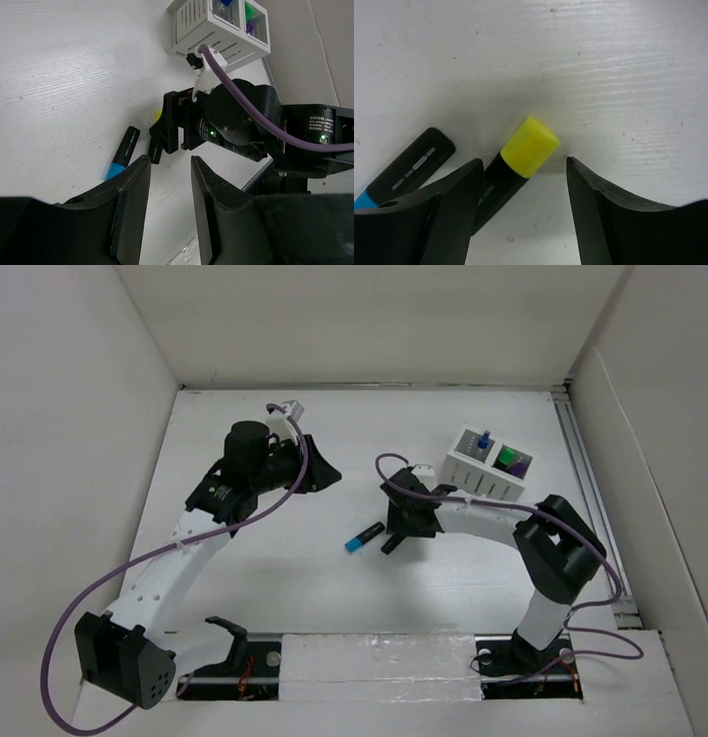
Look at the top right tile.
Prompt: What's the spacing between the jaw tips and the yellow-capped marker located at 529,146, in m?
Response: My estimate: 0.017 metres.

